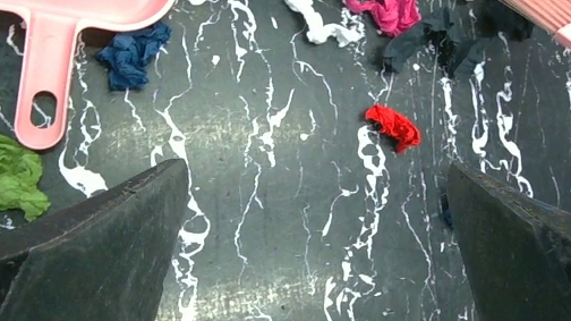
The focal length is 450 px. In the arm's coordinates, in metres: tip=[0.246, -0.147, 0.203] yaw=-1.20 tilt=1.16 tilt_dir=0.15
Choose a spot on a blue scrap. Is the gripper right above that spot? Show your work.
Blue scrap: pixel (130, 51)
Going straight down, the gripper lands at: (197, 198)
Error right in the image ≈ -0.055 m
Error up in the image ≈ 0.092 m
Image right, in the arm's axes = (cos(yaw), sin(yaw)) = (cos(-1.20), sin(-1.20)) = (0.362, -0.932)
Image up, in the arm's axes = (-sin(yaw), cos(yaw)) = (0.932, 0.362)
Move = error right · image right + error up · image up = -0.055 · (0.362, -0.932) + 0.092 · (0.932, 0.362) = (0.066, 0.085) m
Target = tip + move = (0.246, -0.147) + (0.066, 0.085) = (0.312, -0.062) m
Length of the move = √(0.066² + 0.085²) = 0.108 m
Lined up (within 0.02 m)? 0.108 ≥ 0.02, so no
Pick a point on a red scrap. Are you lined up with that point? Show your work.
Red scrap: pixel (394, 125)
Going straight down, the gripper lands at: (197, 198)
Error right in the image ≈ 0.158 m
Error up in the image ≈ 0.067 m
Image right, in the arm's axes = (cos(yaw), sin(yaw)) = (cos(-1.20), sin(-1.20)) = (0.362, -0.932)
Image up, in the arm's axes = (-sin(yaw), cos(yaw)) = (0.932, 0.362)
Move = error right · image right + error up · image up = 0.158 · (0.362, -0.932) + 0.067 · (0.932, 0.362) = (0.120, -0.123) m
Target = tip + move = (0.246, -0.147) + (0.120, -0.123) = (0.366, -0.270) m
Length of the move = √(0.120² + (-0.123)²) = 0.172 m
Lined up (within 0.02 m)? 0.172 ≥ 0.02, so no
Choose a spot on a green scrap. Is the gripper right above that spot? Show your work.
Green scrap: pixel (9, 168)
Going straight down, the gripper lands at: (197, 198)
Error right in the image ≈ -0.113 m
Error up in the image ≈ 0.014 m
Image right, in the arm's axes = (cos(yaw), sin(yaw)) = (cos(-1.20), sin(-1.20)) = (0.362, -0.932)
Image up, in the arm's axes = (-sin(yaw), cos(yaw)) = (0.932, 0.362)
Move = error right · image right + error up · image up = -0.113 · (0.362, -0.932) + 0.014 · (0.932, 0.362) = (-0.028, 0.110) m
Target = tip + move = (0.246, -0.147) + (-0.028, 0.110) = (0.218, -0.037) m
Length of the move = √((-0.028)² + 0.110²) = 0.114 m
Lined up (within 0.02 m)? 0.114 ≥ 0.02, so no
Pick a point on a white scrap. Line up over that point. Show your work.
White scrap: pixel (299, 1)
Going straight down, the gripper lands at: (197, 198)
Error right in the image ≈ 0.066 m
Error up in the image ≈ 0.160 m
Image right, in the arm's axes = (cos(yaw), sin(yaw)) = (cos(-1.20), sin(-1.20)) = (0.362, -0.932)
Image up, in the arm's axes = (-sin(yaw), cos(yaw)) = (0.932, 0.362)
Move = error right · image right + error up · image up = 0.066 · (0.362, -0.932) + 0.160 · (0.932, 0.362) = (0.173, -0.004) m
Target = tip + move = (0.246, -0.147) + (0.173, -0.004) = (0.419, -0.151) m
Length of the move = √(0.173² + (-0.004)²) = 0.173 m
Lined up already (within 0.02 m)? 0.173 ≥ 0.02, so no
